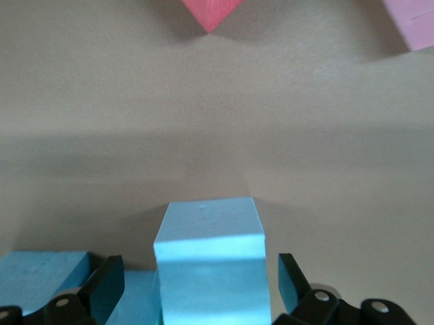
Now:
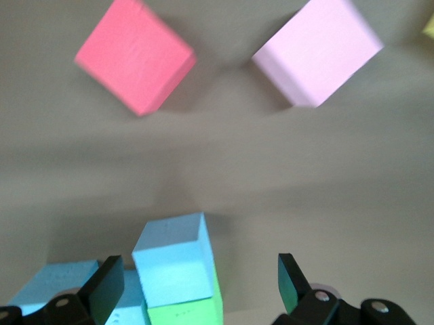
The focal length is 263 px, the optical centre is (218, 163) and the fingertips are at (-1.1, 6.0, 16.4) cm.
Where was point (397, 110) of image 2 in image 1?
out of view
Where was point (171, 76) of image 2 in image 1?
out of view
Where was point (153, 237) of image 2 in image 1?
[182, 225]
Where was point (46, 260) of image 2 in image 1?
[12, 247]
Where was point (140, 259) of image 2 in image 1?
[163, 253]
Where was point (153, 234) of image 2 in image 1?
[182, 221]
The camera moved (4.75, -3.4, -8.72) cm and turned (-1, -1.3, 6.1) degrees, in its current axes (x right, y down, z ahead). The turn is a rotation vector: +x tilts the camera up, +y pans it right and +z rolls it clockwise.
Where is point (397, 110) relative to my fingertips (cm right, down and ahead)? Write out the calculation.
Same point in image 1: out of view, so can't triangulate
Estimated depth ≈ 25.6 cm
Right of the camera ≈ 17.6 cm
Down from the camera ≈ -5.3 cm
Offset = (right, down, depth) - fingertips = (17.6, -5.3, 25.6) - (-1.1, 6.0, 16.4) = (18.7, -11.3, 9.2) cm
Between the fingers? no
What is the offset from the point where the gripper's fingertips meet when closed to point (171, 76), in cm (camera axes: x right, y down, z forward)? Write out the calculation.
Same point in image 1: out of view, so can't triangulate
Estimated depth ≈ 18.9 cm
Right of the camera = (x - centre x) × depth / focal length = (171 - 218) × 18.9 / 263 = -3.4 cm
Down from the camera = (y - centre y) × depth / focal length = (76 - 163) × 18.9 / 263 = -6.3 cm
Offset = (right, down, depth) - fingertips = (-3.4, -6.3, 18.9) - (-1.1, 6.0, 16.4) = (-2.3, -12.3, 2.5) cm
Between the fingers? no
